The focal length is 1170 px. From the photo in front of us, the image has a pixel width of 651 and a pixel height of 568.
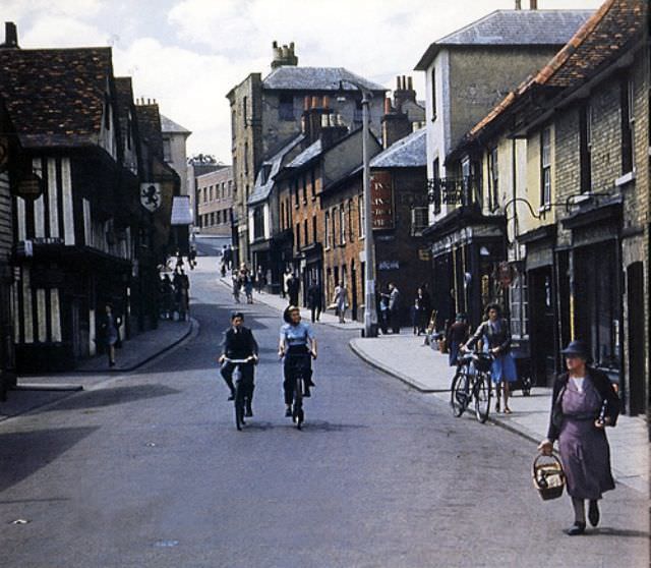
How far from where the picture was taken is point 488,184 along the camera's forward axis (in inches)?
1222

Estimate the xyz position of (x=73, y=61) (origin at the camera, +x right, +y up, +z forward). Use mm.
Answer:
(-7731, 6825, 35812)

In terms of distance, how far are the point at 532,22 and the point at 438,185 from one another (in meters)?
6.29

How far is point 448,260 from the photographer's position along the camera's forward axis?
36875 mm

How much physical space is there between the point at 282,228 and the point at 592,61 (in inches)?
2042

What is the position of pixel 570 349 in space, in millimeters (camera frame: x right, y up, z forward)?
(2044, -548, 9742)

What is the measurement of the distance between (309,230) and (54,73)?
3249cm

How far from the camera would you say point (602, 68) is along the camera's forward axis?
18047mm

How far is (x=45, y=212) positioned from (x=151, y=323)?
1784 centimetres

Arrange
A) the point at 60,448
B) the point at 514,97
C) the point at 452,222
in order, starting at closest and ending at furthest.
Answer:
the point at 60,448 → the point at 514,97 → the point at 452,222

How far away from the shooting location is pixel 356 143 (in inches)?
2403

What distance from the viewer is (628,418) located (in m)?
17.5

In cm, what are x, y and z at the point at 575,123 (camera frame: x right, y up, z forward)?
(455, 292, 2125)

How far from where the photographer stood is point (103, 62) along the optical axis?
36.2 meters

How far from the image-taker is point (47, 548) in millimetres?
9008

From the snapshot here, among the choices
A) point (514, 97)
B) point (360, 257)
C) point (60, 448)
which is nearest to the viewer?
point (60, 448)

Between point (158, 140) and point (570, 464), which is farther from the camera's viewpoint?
point (158, 140)

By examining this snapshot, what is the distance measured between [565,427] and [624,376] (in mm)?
8663

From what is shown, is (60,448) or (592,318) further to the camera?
(592,318)

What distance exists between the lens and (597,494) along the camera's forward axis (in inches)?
369

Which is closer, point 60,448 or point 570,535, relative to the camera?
point 570,535

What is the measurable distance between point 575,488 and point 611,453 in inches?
191

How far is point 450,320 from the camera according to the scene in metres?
36.1
